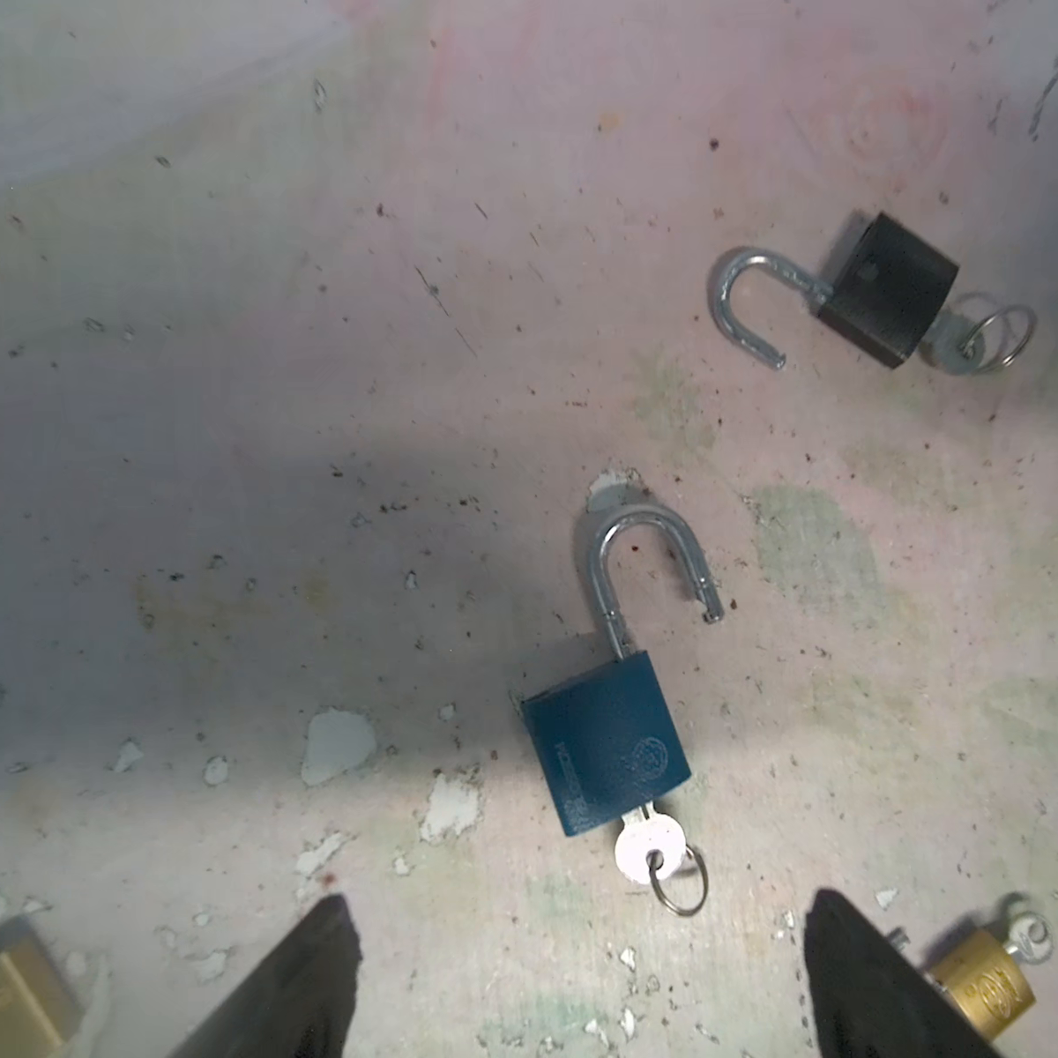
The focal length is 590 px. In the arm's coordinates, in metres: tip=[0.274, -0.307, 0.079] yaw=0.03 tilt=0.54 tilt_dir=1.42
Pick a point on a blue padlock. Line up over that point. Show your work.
Blue padlock: at (599, 725)
Where the gripper would land: (539, 788)
Gap right in the image ≈ 0.015 m
Gap up in the image ≈ 0.019 m
Image right, in the arm's axes = (cos(yaw), sin(yaw)) = (cos(0.03), sin(0.03)) = (1.000, 0.030)
Image up, in the arm's axes = (-sin(yaw), cos(yaw)) = (-0.030, 1.000)
Move = gap right × image right + gap up × image up = 0.015 × (1.000, 0.030) + 0.019 × (-0.030, 1.000) = (0.014, 0.019) m
Target = tip + move = (0.274, -0.307) + (0.014, 0.019) = (0.288, -0.288) m
Distance to move = √(0.014² + 0.019²) = 0.024 m
Lined up to begin with (within 0.02 m)? 0.024 ≥ 0.02, so no
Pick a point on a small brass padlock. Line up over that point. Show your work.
Small brass padlock: at (0, 1011)
Where the gripper would land: (539, 788)
Gap right in the image ≈ -0.133 m
Gap up in the image ≈ -0.045 m
Image right, in the arm's axes = (cos(yaw), sin(yaw)) = (cos(0.03), sin(0.03)) = (1.000, 0.030)
Image up, in the arm's axes = (-sin(yaw), cos(yaw)) = (-0.030, 1.000)
Move = gap right × image right + gap up × image up = -0.133 × (1.000, 0.030) + (-0.045) × (-0.030, 1.000) = (-0.132, -0.049) m
Target = tip + move = (0.274, -0.307) + (-0.132, -0.049) = (0.142, -0.356) m
Distance to move = √((-0.132)² + (-0.049)²) = 0.141 m
Lined up to begin with (within 0.02 m)? 0.141 ≥ 0.02, so no
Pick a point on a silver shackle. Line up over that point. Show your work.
Silver shackle: at (629, 516)
Where the gripper would land: (539, 788)
Gap right in the image ≈ 0.026 m
Gap up in the image ≈ 0.072 m
Image right, in the arm's axes = (cos(yaw), sin(yaw)) = (cos(0.03), sin(0.03)) = (1.000, 0.030)
Image up, in the arm's axes = (-sin(yaw), cos(yaw)) = (-0.030, 1.000)
Move = gap right × image right + gap up × image up = 0.026 × (1.000, 0.030) + 0.072 × (-0.030, 1.000) = (0.024, 0.073) m
Target = tip + move = (0.274, -0.307) + (0.024, 0.073) = (0.298, -0.234) m
Distance to move = √(0.024² + 0.073²) = 0.077 m
Lined up to begin with (within 0.02 m)? 0.077 ≥ 0.02, so no
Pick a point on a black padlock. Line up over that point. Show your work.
Black padlock: at (882, 306)
Where the gripper would land: (539, 788)
Gap right in the image ≈ 0.098 m
Gap up in the image ≈ 0.129 m
Image right, in the arm's axes = (cos(yaw), sin(yaw)) = (cos(0.03), sin(0.03)) = (1.000, 0.030)
Image up, in the arm's axes = (-sin(yaw), cos(yaw)) = (-0.030, 1.000)
Move = gap right × image right + gap up × image up = 0.098 × (1.000, 0.030) + 0.129 × (-0.030, 1.000) = (0.094, 0.132) m
Target = tip + move = (0.274, -0.307) + (0.094, 0.132) = (0.368, -0.175) m
Distance to move = √(0.094² + 0.132²) = 0.162 m
Lined up to begin with (within 0.02 m)? 0.162 ≥ 0.02, so no
